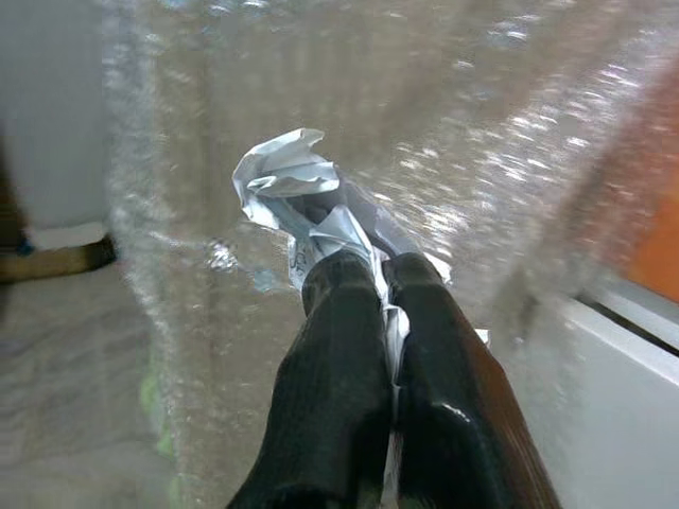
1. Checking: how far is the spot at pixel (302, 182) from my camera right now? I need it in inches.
4.3 inches
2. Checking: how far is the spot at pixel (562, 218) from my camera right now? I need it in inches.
7.3 inches
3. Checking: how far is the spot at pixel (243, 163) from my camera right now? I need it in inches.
4.5 inches
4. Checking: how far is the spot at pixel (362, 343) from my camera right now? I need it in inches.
2.4 inches
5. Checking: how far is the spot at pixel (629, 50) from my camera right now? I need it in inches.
6.7 inches
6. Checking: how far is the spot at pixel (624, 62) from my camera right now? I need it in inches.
6.7 inches
